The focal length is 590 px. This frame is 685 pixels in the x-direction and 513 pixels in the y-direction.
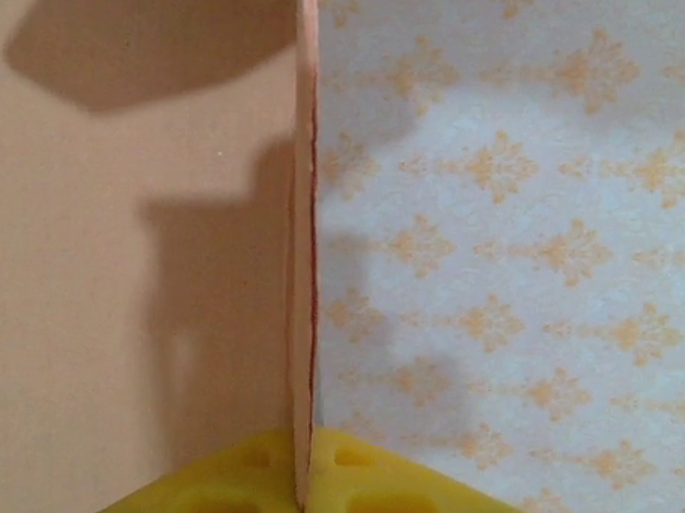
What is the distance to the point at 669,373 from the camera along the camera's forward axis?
1.707 ft

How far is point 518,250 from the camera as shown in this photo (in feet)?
1.634

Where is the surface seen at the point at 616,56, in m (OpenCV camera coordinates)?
(0.193, -0.142, 0.421)

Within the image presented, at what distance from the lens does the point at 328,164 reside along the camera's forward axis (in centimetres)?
49.7

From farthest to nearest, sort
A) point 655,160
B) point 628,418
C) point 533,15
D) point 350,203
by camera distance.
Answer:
point 628,418
point 350,203
point 655,160
point 533,15

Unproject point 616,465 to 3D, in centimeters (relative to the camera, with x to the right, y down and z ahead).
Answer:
(25.6, 19.6, 57.1)

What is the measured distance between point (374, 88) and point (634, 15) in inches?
7.34

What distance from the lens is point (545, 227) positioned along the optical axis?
48.6cm

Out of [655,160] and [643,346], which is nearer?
[655,160]

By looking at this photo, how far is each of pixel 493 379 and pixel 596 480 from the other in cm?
14.7

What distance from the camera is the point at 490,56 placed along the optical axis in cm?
43.6

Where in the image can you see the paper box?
(59, 256)

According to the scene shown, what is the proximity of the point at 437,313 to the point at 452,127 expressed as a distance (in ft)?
0.558

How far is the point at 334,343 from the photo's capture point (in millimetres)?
575

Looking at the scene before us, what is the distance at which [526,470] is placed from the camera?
0.595 meters

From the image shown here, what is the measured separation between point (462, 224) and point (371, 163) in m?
0.092

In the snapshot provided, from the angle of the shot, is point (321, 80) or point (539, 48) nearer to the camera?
point (539, 48)

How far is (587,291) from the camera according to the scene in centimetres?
50.2
